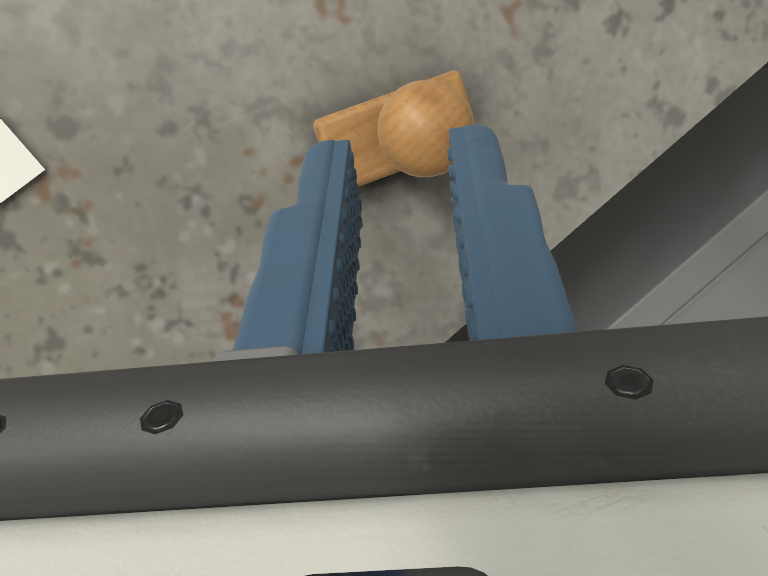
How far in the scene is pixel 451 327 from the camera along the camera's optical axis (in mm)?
307

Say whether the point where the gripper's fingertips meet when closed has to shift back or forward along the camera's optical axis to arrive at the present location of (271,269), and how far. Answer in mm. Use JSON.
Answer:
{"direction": "back", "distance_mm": 44}

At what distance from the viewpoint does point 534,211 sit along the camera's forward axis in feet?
0.399

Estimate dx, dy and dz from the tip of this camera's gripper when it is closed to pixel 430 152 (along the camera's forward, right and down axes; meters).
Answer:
(0.053, 0.010, -0.015)

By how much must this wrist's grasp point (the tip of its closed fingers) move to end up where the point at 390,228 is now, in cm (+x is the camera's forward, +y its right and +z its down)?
(13.1, -0.2, 0.2)

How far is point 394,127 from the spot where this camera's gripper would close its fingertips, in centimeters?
5.7

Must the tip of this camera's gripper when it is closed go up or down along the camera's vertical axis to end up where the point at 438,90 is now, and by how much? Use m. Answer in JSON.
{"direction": "up", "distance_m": 0.034}

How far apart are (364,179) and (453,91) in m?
0.065

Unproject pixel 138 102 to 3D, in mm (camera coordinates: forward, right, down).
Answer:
(265, -96, -72)

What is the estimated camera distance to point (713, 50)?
301mm

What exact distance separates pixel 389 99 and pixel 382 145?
15mm

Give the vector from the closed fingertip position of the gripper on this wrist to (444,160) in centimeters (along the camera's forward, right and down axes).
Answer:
(5.6, 1.5, -1.3)

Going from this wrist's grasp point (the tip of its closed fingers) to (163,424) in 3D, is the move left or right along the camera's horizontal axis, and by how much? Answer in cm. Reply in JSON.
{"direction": "left", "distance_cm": 2.8}

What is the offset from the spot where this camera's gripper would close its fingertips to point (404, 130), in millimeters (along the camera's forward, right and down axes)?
(51, 2, -21)

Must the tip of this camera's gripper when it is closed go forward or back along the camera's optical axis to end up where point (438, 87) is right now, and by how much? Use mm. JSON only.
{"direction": "forward", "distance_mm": 52}

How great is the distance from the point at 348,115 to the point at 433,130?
6.4 centimetres

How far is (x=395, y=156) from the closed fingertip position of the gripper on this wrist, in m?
0.059

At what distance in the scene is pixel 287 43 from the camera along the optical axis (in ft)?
0.886

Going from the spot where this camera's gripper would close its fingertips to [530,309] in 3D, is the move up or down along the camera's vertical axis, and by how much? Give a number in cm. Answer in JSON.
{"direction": "down", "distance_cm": 3.1}

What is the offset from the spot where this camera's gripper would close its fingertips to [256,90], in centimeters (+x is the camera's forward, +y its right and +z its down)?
(11.0, -5.6, -5.1)
